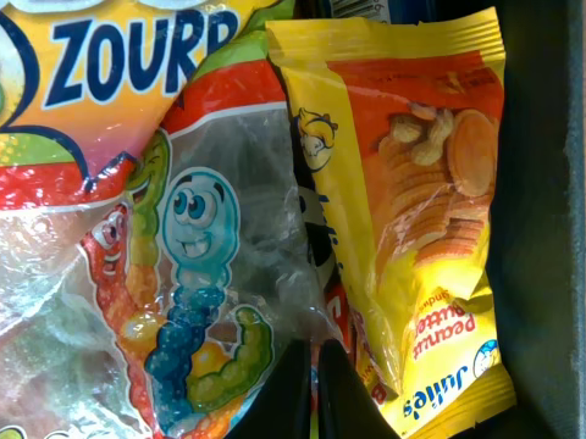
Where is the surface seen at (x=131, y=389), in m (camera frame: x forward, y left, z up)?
(0.093, 0.037, -0.040)

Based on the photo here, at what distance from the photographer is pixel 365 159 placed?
3.72 inches

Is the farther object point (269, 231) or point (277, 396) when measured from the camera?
point (269, 231)

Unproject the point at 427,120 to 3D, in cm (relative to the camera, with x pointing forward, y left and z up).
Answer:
(9.7, -3.3, 2.5)

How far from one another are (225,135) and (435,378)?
85 mm

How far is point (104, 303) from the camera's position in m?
0.094

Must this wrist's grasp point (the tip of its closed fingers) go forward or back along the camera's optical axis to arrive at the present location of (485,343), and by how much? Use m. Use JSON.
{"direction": "forward", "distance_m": 0.019}

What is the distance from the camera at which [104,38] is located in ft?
0.266

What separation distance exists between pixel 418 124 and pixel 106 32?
0.234 feet

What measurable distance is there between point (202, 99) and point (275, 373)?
60mm

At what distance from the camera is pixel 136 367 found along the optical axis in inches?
3.66

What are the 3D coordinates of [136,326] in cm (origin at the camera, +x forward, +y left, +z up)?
(9.3, 3.6, -2.5)

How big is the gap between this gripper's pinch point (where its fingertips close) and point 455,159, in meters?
0.063

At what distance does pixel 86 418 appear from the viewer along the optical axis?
0.096 m

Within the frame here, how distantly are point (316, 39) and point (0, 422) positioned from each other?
4.59 inches

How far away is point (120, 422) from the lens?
0.311ft

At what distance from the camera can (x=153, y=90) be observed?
86 millimetres

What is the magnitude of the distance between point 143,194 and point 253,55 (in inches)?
1.57

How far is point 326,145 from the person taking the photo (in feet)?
0.304

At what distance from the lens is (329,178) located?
94 mm

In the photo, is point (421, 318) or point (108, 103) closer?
point (108, 103)

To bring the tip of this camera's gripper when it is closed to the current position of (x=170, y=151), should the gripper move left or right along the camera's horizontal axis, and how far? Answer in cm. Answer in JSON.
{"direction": "left", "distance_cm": 3.1}

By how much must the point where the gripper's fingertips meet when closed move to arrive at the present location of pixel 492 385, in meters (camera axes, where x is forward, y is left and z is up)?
(0.028, -0.060, -0.020)

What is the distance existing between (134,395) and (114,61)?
0.074 meters
